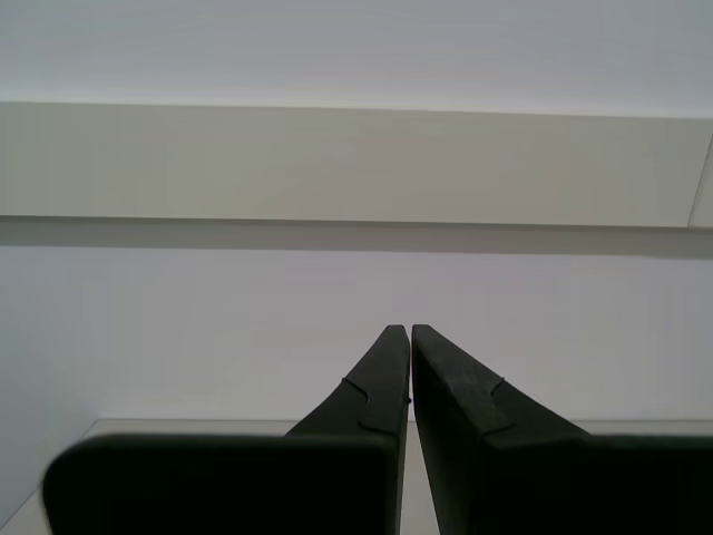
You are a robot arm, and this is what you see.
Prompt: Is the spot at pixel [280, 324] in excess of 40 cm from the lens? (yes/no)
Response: yes

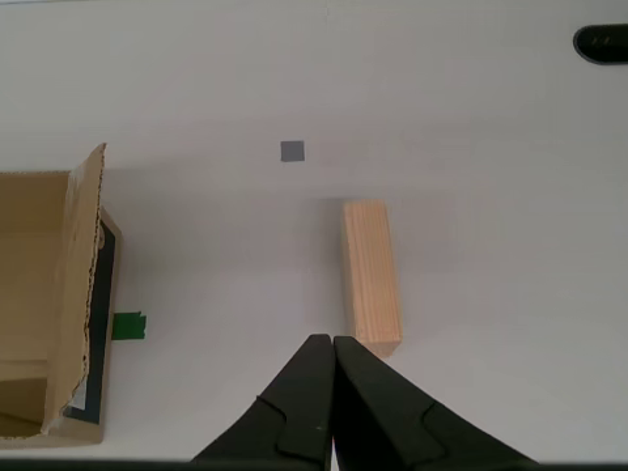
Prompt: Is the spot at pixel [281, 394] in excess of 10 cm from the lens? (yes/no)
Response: no

